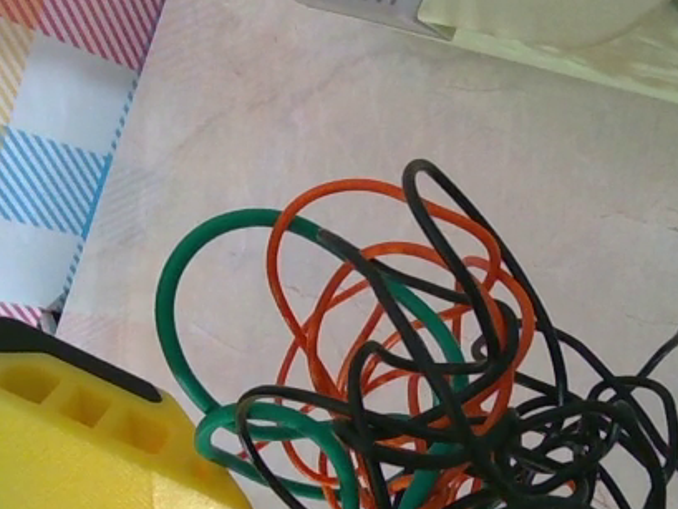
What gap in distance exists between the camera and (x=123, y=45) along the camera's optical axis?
63.2 centimetres

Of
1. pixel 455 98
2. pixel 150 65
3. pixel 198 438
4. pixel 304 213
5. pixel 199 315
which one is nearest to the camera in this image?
pixel 198 438

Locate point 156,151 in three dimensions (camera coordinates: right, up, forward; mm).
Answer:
(-138, 77, 519)

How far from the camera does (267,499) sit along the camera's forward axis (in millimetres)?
304

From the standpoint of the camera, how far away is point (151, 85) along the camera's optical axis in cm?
55.9

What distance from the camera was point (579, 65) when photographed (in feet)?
0.62

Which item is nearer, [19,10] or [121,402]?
[121,402]

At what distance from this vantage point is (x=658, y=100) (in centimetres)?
18.9

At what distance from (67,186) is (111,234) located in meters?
0.13

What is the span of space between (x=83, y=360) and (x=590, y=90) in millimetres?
170

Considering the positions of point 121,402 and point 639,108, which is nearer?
point 121,402

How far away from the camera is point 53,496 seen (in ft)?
0.41

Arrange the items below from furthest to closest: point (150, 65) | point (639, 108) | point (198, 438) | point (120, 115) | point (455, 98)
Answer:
point (120, 115) → point (150, 65) → point (455, 98) → point (639, 108) → point (198, 438)

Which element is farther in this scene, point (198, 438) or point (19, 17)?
point (19, 17)

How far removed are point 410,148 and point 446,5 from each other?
13.2cm

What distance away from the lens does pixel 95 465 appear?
122 millimetres

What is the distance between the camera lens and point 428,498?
0.09 m

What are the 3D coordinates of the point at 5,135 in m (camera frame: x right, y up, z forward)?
(-0.296, 0.105, 0.616)

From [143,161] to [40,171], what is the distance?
0.16 meters

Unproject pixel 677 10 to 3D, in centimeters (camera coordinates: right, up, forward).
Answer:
(5.5, 4.0, 10.6)

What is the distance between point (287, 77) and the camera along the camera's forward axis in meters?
0.38

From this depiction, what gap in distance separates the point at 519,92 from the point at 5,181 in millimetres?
543

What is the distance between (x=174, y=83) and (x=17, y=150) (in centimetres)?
20.3
